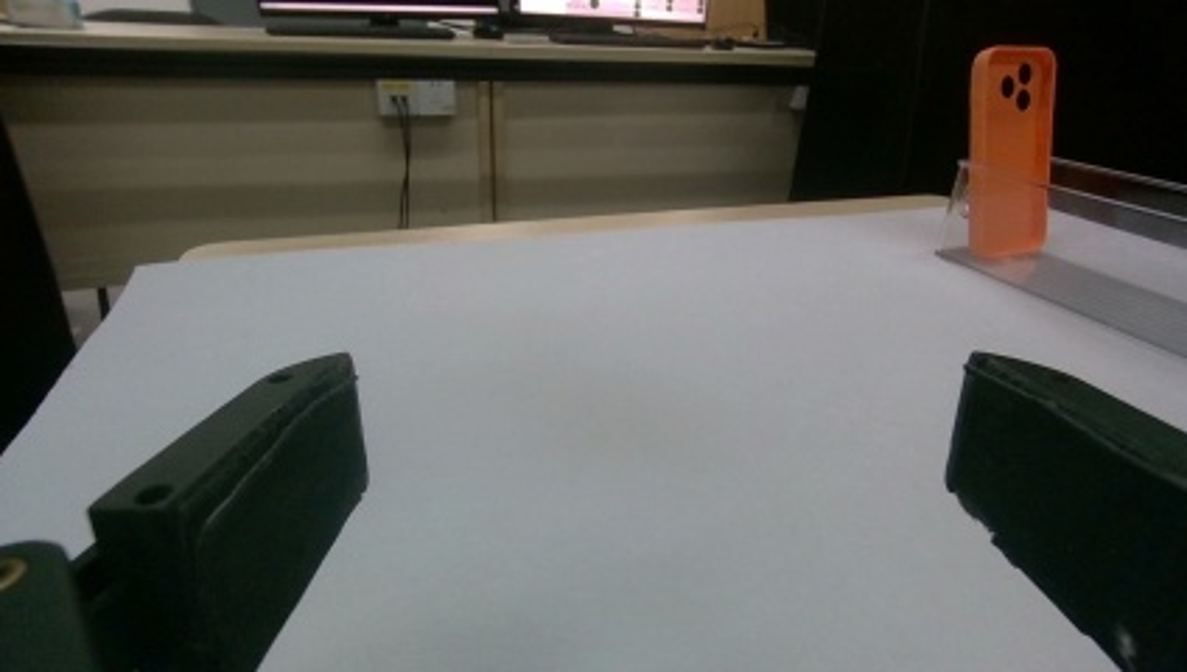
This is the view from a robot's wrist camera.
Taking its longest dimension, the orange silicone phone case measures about 15.6 centimetres.
